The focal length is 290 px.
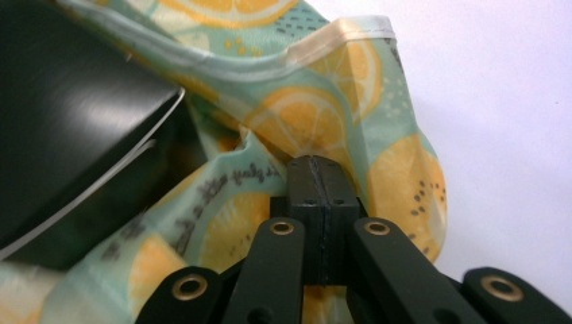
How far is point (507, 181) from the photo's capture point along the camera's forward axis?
12.8 cm

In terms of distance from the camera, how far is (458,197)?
0.123 meters

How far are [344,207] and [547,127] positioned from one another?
13.4 cm

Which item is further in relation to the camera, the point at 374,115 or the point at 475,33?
the point at 475,33

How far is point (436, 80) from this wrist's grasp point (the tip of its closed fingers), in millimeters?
94

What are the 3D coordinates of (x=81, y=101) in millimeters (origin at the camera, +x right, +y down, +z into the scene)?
(-47, -14, 67)

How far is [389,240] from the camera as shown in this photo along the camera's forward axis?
0.065 meters

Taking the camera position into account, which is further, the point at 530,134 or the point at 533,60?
the point at 533,60

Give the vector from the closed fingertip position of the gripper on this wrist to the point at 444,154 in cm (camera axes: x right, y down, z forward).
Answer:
(6.3, -1.0, 1.9)

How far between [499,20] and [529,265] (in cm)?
14.8

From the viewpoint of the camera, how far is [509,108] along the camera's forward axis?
0.481 feet

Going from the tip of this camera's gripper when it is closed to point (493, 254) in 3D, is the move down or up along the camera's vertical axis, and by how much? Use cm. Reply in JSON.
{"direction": "down", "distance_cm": 2.9}

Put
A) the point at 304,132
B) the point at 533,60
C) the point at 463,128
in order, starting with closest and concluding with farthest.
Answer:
the point at 304,132, the point at 463,128, the point at 533,60

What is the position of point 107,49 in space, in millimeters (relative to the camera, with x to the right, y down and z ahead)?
(-46, -29, 75)

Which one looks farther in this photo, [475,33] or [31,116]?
[475,33]

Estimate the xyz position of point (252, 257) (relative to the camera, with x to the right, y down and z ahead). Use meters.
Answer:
(-0.007, 0.020, 0.060)

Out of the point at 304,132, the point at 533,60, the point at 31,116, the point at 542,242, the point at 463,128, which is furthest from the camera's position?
the point at 533,60

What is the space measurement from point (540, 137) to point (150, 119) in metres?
0.170

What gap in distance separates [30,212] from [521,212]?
162 millimetres

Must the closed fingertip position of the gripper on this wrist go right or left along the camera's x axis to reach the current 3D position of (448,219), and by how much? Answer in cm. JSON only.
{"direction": "right", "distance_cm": 5.7}

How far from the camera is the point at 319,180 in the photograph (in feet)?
0.288

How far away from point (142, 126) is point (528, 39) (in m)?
0.215

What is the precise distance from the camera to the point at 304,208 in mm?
76

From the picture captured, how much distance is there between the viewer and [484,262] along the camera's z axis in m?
0.111

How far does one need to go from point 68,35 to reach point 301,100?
6.5 cm

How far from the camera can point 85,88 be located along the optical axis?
6.8cm

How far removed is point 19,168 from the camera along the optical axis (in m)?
0.059
